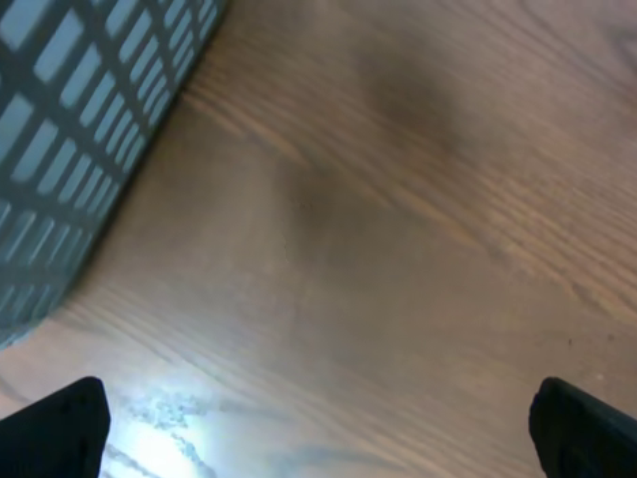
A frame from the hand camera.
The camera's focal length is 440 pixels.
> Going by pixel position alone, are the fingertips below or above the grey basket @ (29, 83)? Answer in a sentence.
In the picture, the fingertips are below the grey basket @ (29, 83).
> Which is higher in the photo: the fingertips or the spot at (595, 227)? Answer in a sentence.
In the photo, the spot at (595, 227) appears higher than the fingertips.
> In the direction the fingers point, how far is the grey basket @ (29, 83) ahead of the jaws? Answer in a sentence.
The grey basket @ (29, 83) lies ahead of the gripper tips, along the gripper axis, by 0.090 m.
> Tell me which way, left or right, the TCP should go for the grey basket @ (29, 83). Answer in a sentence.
To bring the tool in line with the grey basket @ (29, 83), nudge it left.
